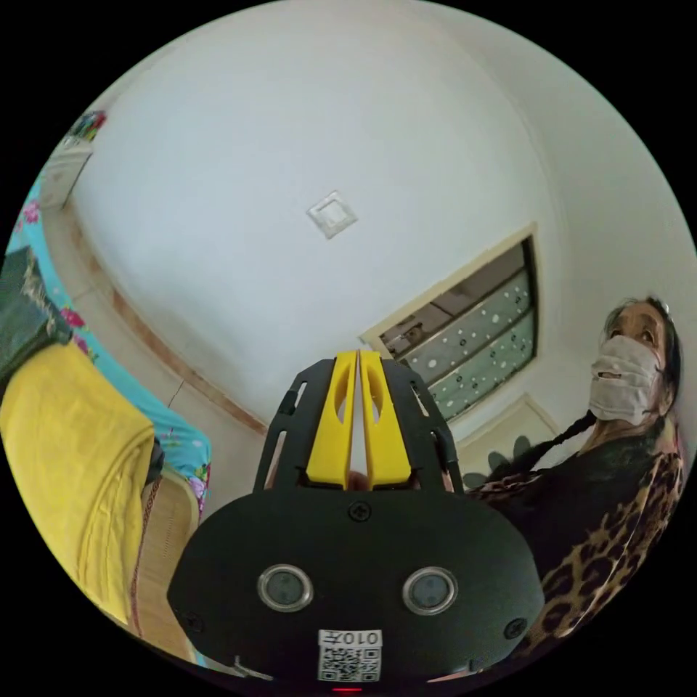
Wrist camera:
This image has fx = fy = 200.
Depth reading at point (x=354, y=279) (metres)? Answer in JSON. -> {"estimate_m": 1.03}
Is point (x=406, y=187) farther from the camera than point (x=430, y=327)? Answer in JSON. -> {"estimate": false}
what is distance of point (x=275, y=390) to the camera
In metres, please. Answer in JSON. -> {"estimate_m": 1.33}
